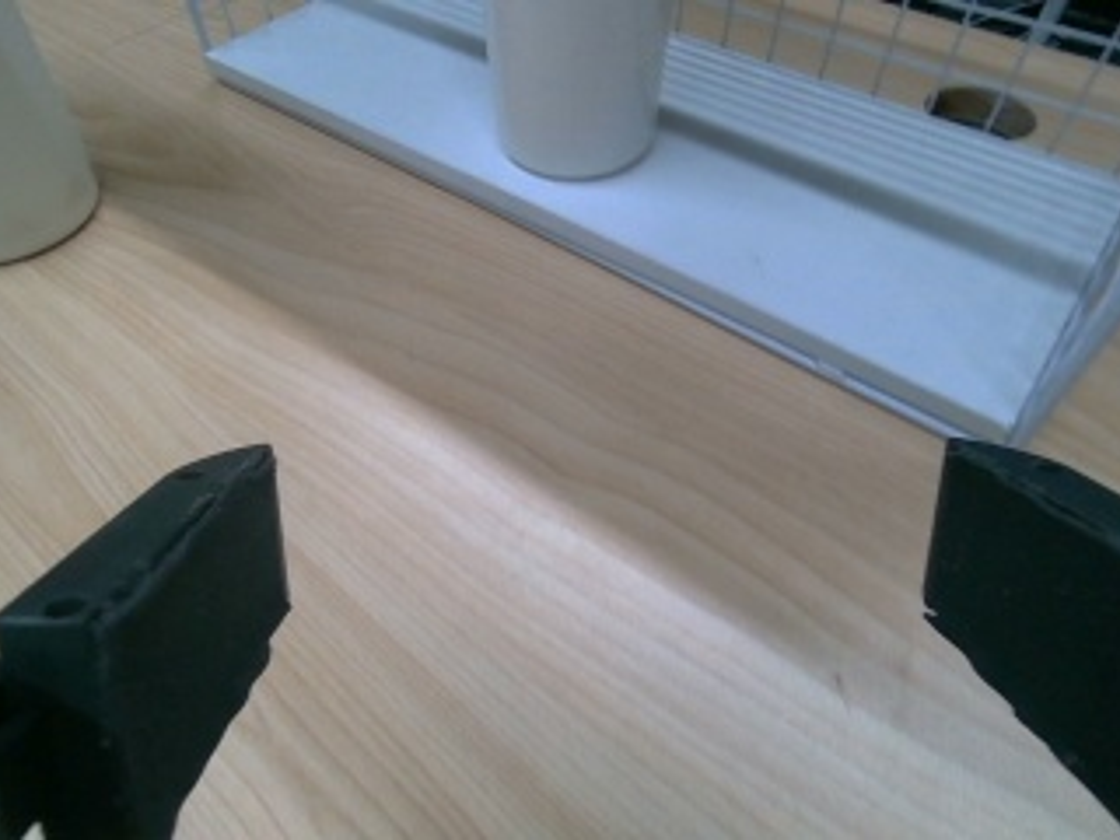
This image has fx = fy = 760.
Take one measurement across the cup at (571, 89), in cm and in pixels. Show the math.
Actual span ≈ 6.1 cm
Edges: (495, 89), (659, 89)
Span in pixels = 659 - 495 = 164 px
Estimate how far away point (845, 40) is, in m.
0.379
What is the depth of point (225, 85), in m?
0.384
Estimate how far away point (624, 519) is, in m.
0.224
